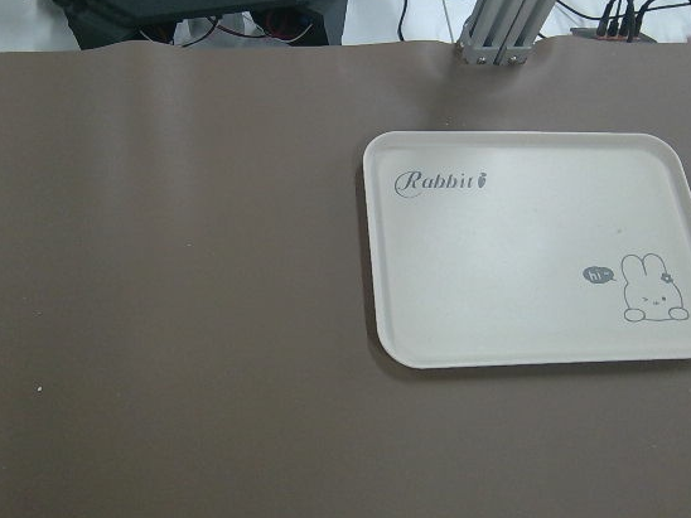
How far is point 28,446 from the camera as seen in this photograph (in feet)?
1.361

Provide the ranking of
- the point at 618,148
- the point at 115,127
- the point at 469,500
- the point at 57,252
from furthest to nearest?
the point at 618,148 → the point at 115,127 → the point at 57,252 → the point at 469,500

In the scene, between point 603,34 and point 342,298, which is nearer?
point 342,298

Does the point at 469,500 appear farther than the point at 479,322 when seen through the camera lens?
No

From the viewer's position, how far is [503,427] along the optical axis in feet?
1.502

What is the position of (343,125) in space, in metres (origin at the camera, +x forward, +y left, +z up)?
(0.555, 0.002, 0.126)

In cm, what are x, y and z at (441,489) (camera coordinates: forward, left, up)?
(43.4, -7.2, -17.2)

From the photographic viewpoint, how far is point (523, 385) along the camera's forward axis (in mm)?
473

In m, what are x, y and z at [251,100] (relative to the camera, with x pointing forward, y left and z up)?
(0.555, 0.089, 0.150)

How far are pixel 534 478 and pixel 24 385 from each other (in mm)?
390

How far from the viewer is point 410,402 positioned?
457 millimetres

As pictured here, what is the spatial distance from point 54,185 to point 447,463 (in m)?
0.395

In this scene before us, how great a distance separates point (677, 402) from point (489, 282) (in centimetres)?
17.9

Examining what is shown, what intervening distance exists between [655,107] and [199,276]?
482 mm

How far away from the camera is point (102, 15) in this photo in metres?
0.562

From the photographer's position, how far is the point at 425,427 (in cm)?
45.1

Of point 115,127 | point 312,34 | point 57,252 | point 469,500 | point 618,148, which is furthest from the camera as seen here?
point 312,34

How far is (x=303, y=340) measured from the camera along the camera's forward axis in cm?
46.8

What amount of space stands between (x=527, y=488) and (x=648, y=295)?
0.204 meters

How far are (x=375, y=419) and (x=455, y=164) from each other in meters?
0.246

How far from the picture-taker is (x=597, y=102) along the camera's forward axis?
59.9cm

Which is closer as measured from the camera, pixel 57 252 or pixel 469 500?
pixel 469 500

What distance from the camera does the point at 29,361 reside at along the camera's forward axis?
43.9 centimetres
